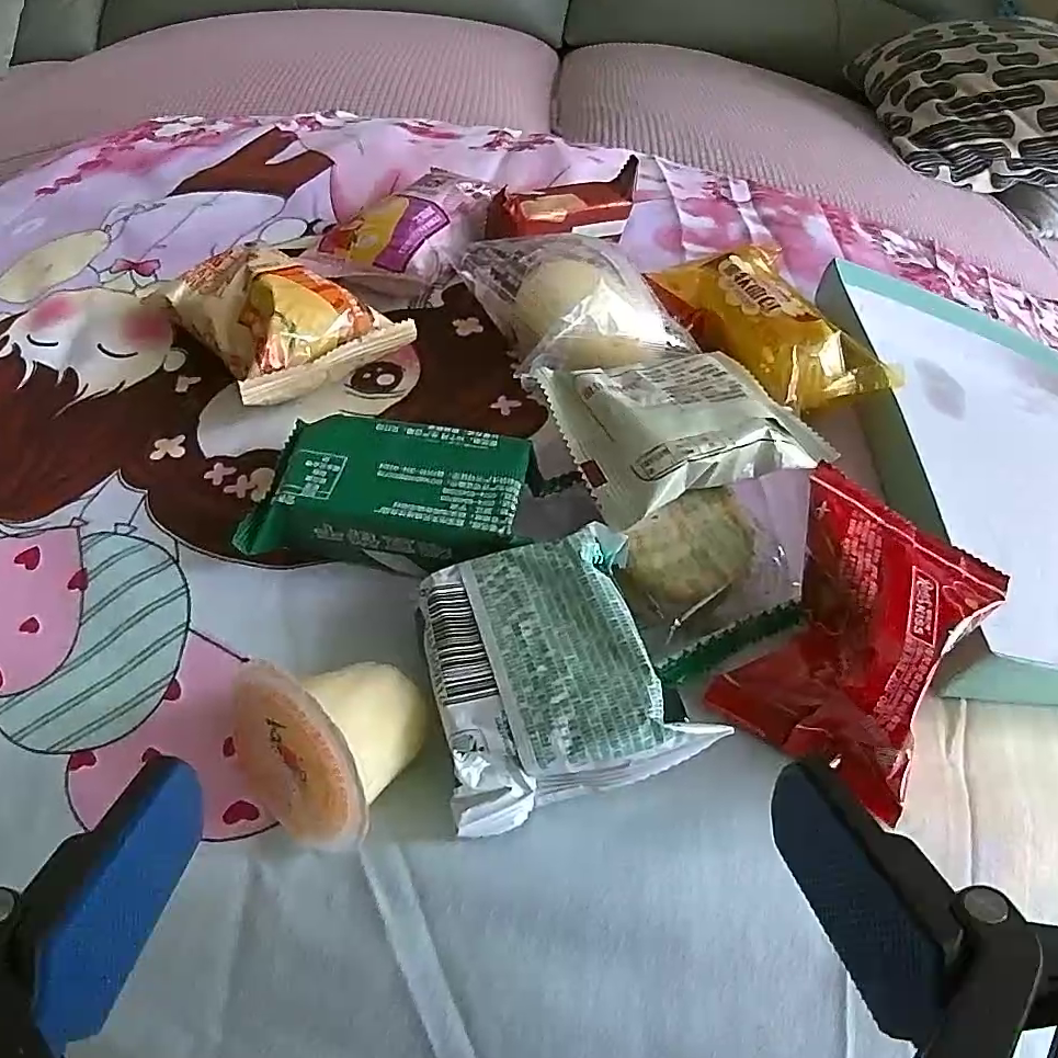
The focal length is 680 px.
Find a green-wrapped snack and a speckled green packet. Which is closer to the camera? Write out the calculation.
Green-wrapped snack: at (362, 491), depth ≈ 18.1 cm
Speckled green packet: at (544, 684), depth ≈ 15.1 cm
Compare the depths: 15.1 < 18.1
Closer to the camera: speckled green packet
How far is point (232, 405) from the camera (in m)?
0.230
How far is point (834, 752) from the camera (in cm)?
16.4
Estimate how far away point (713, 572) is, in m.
0.185
